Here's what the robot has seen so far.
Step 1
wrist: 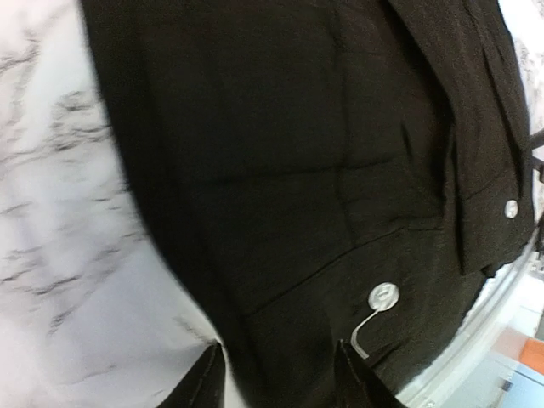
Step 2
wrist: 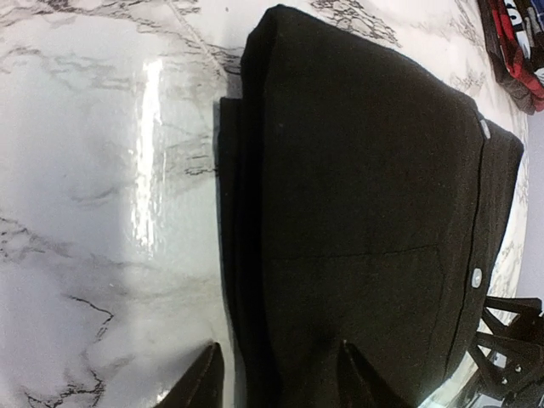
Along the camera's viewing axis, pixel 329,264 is 10.8 centimeters out.
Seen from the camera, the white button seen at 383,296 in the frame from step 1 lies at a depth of 12.5 centimeters.
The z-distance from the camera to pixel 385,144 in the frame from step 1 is 11.2 centimeters.
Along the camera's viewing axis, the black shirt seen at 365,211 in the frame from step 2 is 11.5 centimeters out.
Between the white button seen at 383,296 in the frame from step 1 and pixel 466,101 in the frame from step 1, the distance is 12.2 centimeters.
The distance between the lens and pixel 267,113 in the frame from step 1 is 8.6 centimeters.
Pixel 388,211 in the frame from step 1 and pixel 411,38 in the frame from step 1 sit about 8.5 centimeters from each other.
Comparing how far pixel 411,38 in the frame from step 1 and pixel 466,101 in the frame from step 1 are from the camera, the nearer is pixel 411,38 in the frame from step 1.
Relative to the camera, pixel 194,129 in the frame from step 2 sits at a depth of 8.5 centimeters.
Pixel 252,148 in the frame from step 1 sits 8.6 centimeters from the camera.
